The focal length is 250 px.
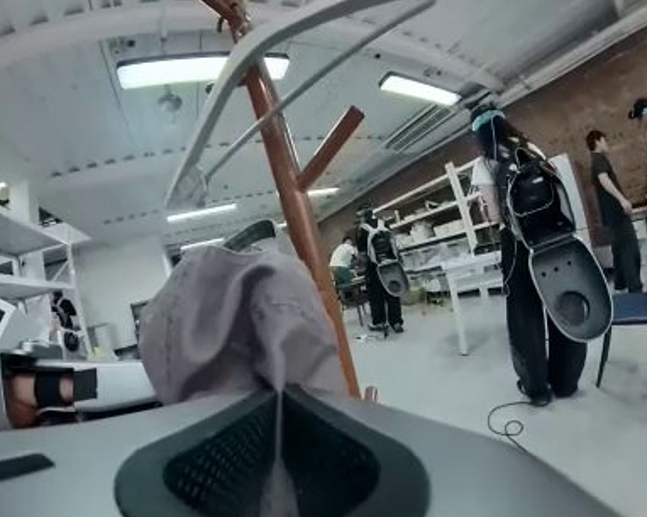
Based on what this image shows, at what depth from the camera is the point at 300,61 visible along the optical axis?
80.61 inches

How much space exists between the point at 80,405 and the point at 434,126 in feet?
14.667

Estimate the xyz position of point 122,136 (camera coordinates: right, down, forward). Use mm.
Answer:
(-2100, -1335, 2075)

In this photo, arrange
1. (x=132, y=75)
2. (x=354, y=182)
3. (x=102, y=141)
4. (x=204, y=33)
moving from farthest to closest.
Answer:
(x=354, y=182) > (x=102, y=141) > (x=204, y=33) > (x=132, y=75)

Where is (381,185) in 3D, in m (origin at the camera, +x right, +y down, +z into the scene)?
(1.257, -1.538, 5.332)

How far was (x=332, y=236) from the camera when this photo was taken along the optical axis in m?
5.303

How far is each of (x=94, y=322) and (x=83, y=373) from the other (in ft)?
20.542

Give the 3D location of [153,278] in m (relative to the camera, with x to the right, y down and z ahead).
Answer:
(-3.590, 0.434, 4.680)

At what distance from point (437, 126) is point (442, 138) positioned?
0.592 m

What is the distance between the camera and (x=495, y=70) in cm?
267.3

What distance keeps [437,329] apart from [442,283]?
1.258 m

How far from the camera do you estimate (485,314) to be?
2.854 m

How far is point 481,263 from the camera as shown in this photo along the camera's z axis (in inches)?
79.43

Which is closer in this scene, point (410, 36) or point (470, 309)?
point (410, 36)

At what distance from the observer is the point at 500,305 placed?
2.967m

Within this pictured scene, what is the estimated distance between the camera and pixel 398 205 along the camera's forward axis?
15.827 feet

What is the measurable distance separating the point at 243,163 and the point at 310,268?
384.0 centimetres

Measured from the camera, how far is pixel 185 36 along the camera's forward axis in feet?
4.397

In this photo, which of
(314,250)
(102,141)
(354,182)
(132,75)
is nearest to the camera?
(314,250)

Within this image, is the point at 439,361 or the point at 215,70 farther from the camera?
the point at 439,361

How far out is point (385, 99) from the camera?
10.037 feet

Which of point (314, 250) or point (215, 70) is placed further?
point (215, 70)

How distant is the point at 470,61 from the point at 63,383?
3925mm
